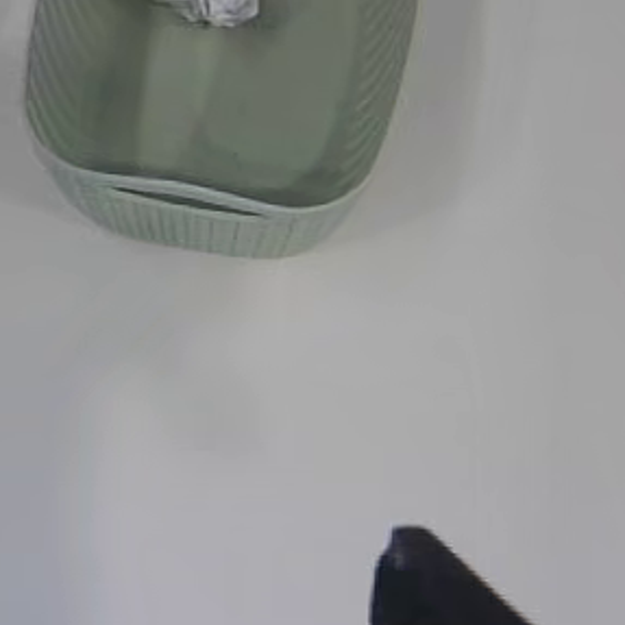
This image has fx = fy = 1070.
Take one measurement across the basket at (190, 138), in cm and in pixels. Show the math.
Real span ≈ 15.9 cm
Opposite edges: (29, 56), (406, 56)
Apparent span = 406 - 29 = 377 px
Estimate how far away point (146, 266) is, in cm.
50.5
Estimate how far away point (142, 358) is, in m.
0.491
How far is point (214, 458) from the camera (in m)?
0.477
